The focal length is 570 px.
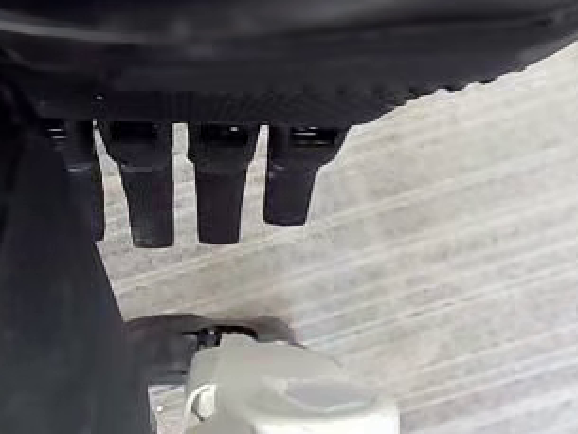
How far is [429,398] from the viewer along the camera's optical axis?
2.019 ft

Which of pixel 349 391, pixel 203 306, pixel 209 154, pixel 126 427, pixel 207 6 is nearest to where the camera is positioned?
pixel 207 6

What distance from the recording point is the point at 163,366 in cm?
56.6

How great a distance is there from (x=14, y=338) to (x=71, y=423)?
0.061 ft

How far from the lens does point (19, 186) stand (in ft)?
0.204

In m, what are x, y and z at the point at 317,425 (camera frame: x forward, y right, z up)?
(0.308, 0.013, -0.106)

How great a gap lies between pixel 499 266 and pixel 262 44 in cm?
60.8

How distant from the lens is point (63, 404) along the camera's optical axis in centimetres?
7.1

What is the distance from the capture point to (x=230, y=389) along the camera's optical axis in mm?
339

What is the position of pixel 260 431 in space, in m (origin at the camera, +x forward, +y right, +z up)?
(0.304, -0.016, -0.109)

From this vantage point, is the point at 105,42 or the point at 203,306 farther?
the point at 203,306

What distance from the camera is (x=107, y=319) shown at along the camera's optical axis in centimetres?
8.1

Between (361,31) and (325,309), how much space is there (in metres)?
0.557

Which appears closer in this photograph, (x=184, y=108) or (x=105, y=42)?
(x=105, y=42)

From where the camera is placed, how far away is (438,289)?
24.45 inches

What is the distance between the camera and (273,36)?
6.2cm

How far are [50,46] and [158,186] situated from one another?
0.309ft

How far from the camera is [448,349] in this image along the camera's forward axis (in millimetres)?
620

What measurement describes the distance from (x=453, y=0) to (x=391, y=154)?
56.3cm

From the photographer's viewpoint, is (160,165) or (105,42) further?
(160,165)

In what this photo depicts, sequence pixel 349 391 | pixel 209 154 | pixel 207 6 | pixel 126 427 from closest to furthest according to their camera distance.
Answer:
1. pixel 207 6
2. pixel 126 427
3. pixel 209 154
4. pixel 349 391

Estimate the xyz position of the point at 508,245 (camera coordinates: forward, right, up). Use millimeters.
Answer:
(630, 222, -27)

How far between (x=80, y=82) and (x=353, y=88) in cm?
3.8
